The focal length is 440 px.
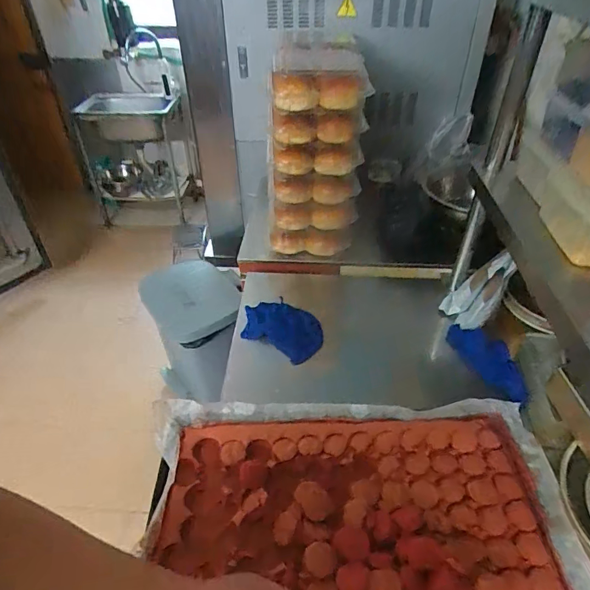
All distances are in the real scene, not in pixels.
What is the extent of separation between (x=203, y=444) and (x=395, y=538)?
331mm

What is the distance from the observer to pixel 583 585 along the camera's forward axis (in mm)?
575

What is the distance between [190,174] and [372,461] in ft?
7.462

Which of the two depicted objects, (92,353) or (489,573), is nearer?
(489,573)

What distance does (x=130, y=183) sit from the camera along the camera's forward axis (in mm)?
2467

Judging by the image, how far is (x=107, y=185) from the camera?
2.525 metres

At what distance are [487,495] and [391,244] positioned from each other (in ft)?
2.100

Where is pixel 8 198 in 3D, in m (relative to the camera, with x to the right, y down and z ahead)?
(-1.242, -0.420, 1.893)

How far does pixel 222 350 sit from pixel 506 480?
1153 millimetres

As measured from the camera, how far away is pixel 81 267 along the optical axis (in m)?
2.094

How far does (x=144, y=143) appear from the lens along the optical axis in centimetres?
238.0

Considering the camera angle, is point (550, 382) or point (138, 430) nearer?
point (550, 382)

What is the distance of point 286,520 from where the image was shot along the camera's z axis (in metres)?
0.638

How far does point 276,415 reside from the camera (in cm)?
75.9

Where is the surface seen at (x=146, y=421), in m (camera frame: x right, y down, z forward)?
(-0.725, 0.618, 2.127)

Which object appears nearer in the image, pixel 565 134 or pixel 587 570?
pixel 587 570

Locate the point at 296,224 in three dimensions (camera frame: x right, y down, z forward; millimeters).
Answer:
(3, -177, 1097)

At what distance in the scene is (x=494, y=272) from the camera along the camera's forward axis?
2.899ft

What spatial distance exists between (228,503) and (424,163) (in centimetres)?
116.0

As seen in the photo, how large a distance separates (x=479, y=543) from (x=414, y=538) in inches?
3.87

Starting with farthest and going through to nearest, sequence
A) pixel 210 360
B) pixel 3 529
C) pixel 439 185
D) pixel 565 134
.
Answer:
pixel 210 360, pixel 439 185, pixel 565 134, pixel 3 529

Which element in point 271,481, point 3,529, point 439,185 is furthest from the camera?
point 439,185

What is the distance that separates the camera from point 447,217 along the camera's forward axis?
1.139 m
